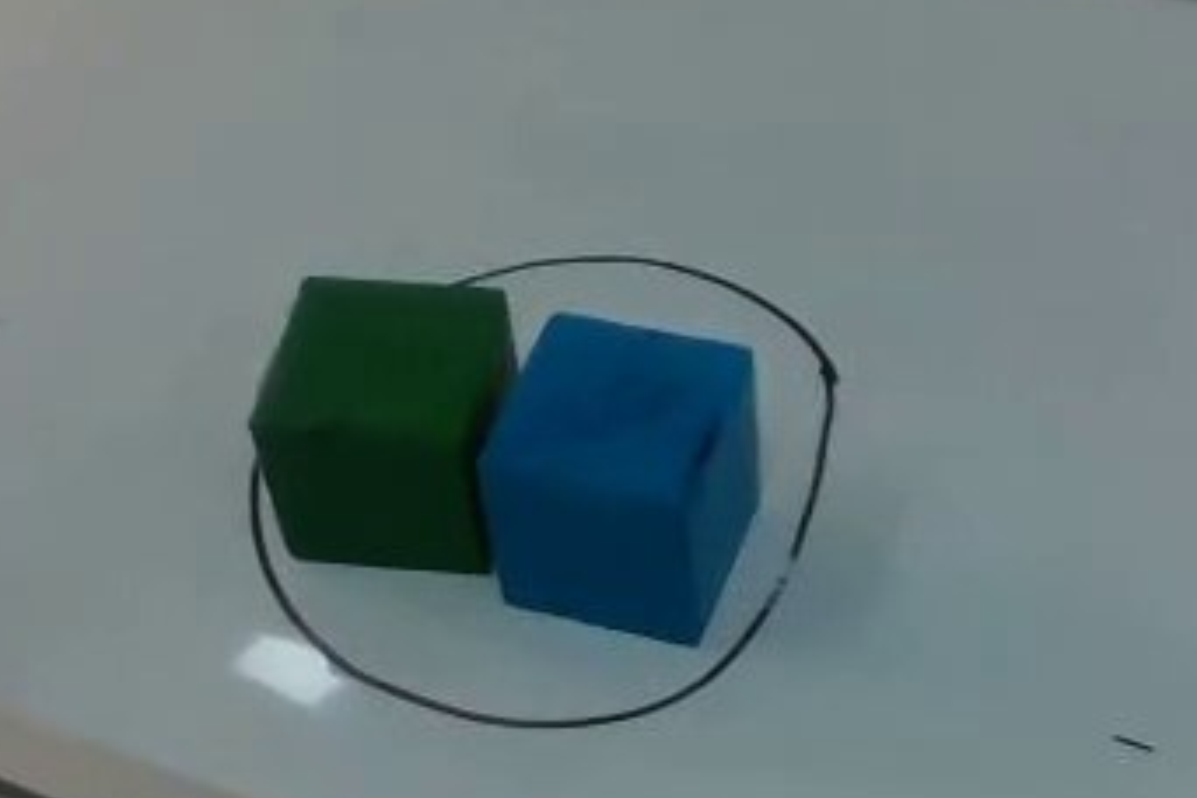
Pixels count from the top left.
How wide does the hand have to open to take the green cube @ (390, 376)?
Options: 52mm | 94mm | 29mm
-> 52mm
What's the distance to the blue cube @ (624, 446) from the camera position?
Options: 270mm | 460mm | 786mm
-> 460mm
The green cube @ (390, 376) — depth?
Options: 245mm | 483mm | 954mm | 1882mm
-> 483mm
